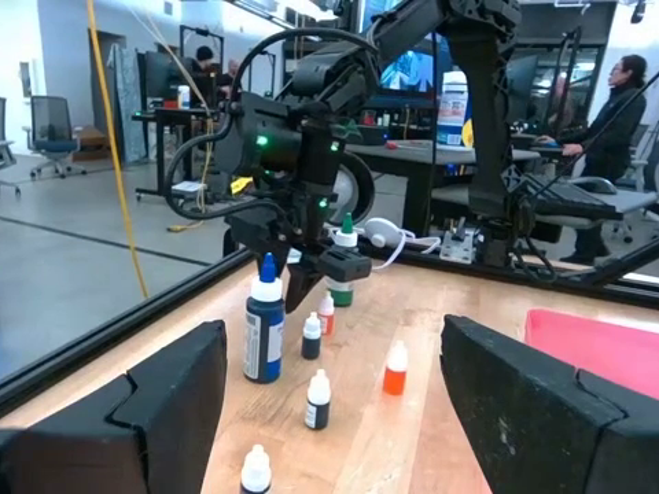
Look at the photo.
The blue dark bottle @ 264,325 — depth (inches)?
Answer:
15.1 inches
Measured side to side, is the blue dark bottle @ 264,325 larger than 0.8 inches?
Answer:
yep
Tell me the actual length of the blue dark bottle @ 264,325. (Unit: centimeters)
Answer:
11.7 centimeters
